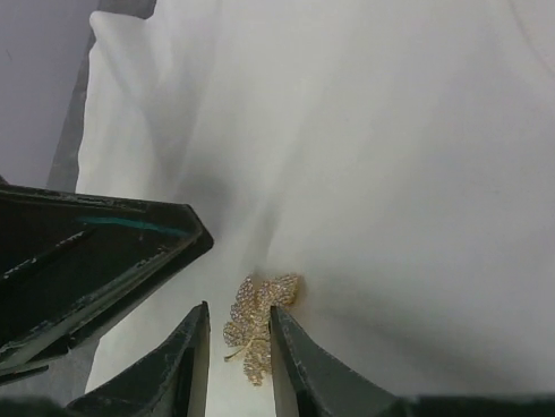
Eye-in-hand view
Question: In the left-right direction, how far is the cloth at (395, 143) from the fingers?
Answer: Right 1.9 inches.

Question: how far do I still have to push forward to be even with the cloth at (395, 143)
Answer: 1.3 inches.

